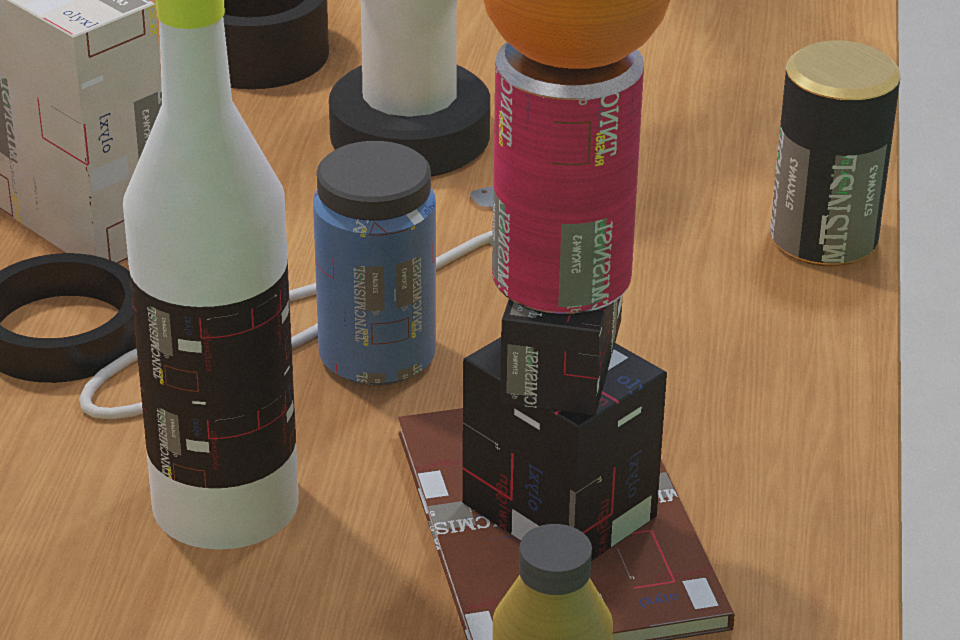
Q1. distance camera the bottle at column 211, row 301
Give it in cm.
A1. 106.1 cm

Q2. distance camera the surface at column 137, row 261
Give it in cm.
A2. 106.6 cm

Q3. distance camera the can at column 565, row 181
Give it in cm.
A3. 100.5 cm

Q4. distance camera the surface at column 838, row 160
Give it in cm.
A4. 131.7 cm

Q5. distance camera the jar at column 375, row 262
Give it in cm.
A5. 120.8 cm

Q6. distance camera the surface at column 847, row 183
Give it in cm.
A6. 132.6 cm

Q7. Need to know the nearer one: the surface at column 253, row 359 or the surface at column 16, row 274.
A7. the surface at column 253, row 359

Q8. Distance of the box at column 565, row 453 from the lens? Give it in cm.
A8. 108.1 cm

